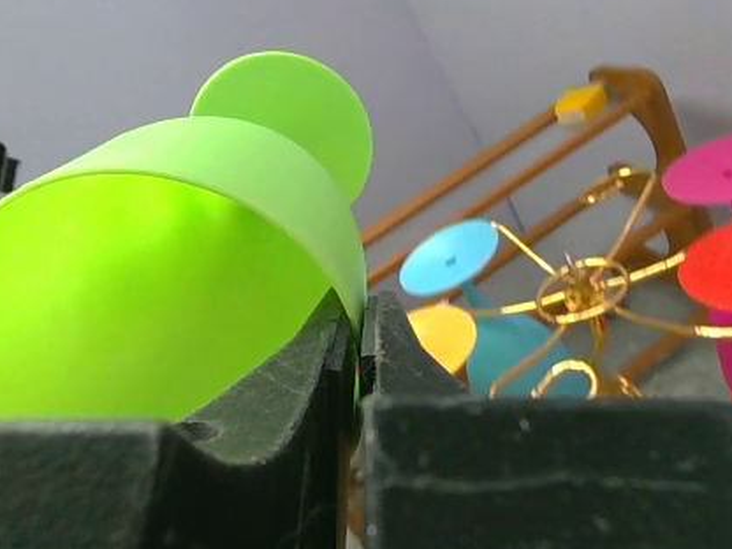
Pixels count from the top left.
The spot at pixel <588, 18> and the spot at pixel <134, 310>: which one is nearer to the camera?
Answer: spot at pixel <134, 310>
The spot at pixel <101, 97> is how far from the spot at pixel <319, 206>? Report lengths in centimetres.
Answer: 71.3
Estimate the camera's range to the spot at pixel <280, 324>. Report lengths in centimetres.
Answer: 17.4
